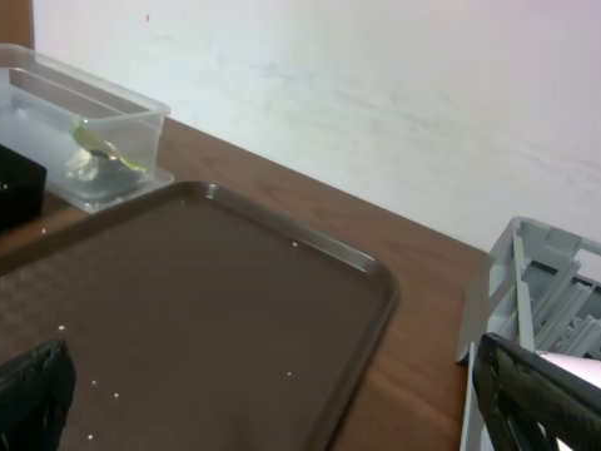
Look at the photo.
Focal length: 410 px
Range to the spot at pixel (599, 138) (centimeters)?
50.4
From the camera's point of view, is the spot at pixel (408, 387) or the spot at pixel (540, 120) farther away?
spot at pixel (540, 120)
What's the length of the vector from the spot at pixel (408, 387) to the spot at pixel (554, 26) (centimeters)?
43.8
In this picture, how far from the camera is the spot at pixel (554, 26) (centimeters)?
48.7
how far away is the spot at pixel (420, 174) from the spot at pixel (599, 138)
[centimeters]
20.5
the depth at the spot at pixel (420, 174) (centimeters)?
60.4
Which is nearer in depth, the spot at pixel (56, 25) or the spot at pixel (503, 162)?
spot at pixel (503, 162)
